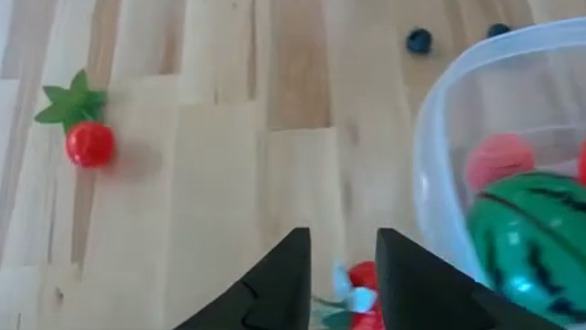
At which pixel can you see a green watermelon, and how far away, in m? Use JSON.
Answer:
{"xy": [542, 241], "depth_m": 0.142}

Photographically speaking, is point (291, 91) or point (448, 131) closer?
point (448, 131)

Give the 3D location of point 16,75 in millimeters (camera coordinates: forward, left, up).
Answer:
(267, 171, 55)

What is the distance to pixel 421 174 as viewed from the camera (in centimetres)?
19.3

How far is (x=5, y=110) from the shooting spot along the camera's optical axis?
0.26 m

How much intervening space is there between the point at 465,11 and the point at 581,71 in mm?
77

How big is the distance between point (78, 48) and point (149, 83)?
57 mm

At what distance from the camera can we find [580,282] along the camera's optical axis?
0.14 metres

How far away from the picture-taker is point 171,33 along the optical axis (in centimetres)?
27.2

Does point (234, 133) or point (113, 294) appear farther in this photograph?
point (234, 133)

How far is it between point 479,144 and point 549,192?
0.08m

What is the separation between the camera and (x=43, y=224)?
0.23 meters

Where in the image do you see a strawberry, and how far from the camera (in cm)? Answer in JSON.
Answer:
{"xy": [361, 320], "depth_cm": 18.0}

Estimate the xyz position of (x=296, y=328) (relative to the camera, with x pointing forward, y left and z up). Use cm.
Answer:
(7.5, -0.1, -3.0)

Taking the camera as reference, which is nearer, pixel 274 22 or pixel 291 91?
pixel 291 91

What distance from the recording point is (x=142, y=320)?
20.3 cm

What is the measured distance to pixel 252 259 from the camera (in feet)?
0.69

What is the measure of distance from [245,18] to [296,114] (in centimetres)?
7.9

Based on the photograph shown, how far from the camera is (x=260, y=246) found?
0.698 feet
